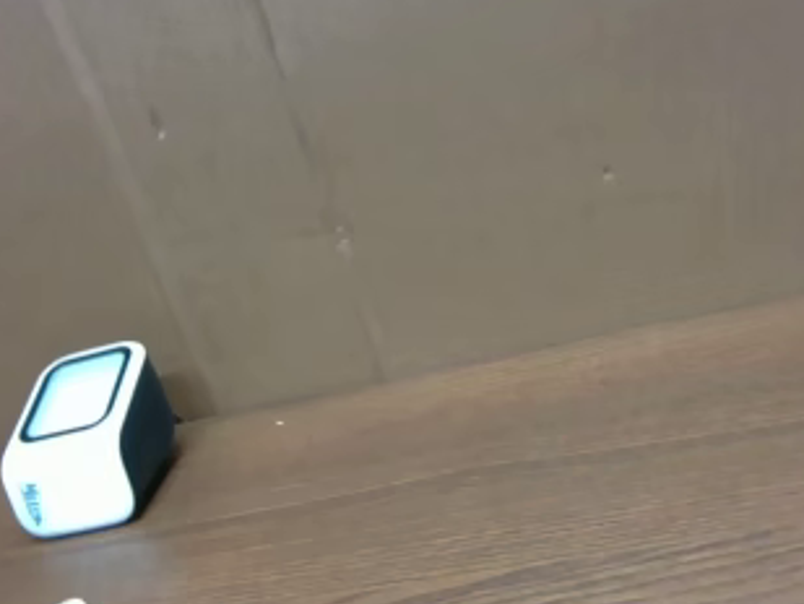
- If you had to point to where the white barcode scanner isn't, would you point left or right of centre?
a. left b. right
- b
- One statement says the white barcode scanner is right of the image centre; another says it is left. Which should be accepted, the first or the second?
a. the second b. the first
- a
